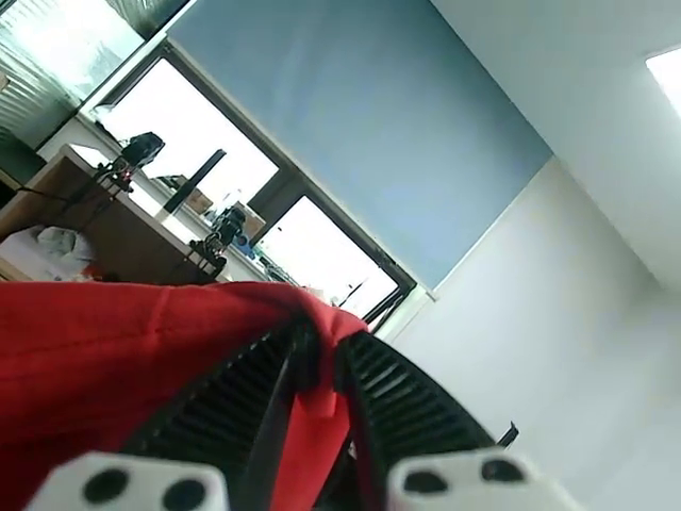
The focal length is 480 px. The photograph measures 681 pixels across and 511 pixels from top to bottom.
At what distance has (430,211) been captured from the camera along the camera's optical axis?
2762 millimetres

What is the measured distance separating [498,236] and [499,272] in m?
0.21

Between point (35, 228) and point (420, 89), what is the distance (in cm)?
200.0

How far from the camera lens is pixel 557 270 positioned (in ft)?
9.63

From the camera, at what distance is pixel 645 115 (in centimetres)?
225.8

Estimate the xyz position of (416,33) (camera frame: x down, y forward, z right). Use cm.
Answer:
(-121.0, 262.1, 36.2)

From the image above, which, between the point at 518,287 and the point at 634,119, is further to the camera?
the point at 518,287

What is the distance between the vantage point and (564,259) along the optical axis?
2941 millimetres

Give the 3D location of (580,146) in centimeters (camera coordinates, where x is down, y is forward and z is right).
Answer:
(-61.1, 269.0, 128.6)

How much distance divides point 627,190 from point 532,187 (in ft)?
1.62

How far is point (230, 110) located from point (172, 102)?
29.7cm

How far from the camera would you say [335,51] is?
8.352ft

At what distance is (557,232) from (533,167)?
0.42 metres

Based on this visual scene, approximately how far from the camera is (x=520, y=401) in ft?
9.64

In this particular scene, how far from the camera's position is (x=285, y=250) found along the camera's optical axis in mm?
2808

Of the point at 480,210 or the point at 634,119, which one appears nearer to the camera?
the point at 634,119

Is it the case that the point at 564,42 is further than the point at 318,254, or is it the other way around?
the point at 318,254

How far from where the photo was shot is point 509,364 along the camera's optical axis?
291.2cm

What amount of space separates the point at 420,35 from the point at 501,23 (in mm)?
430

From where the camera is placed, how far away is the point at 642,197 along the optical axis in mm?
2657

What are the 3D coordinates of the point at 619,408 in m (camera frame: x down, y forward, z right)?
(0.914, 2.890, 1.619)
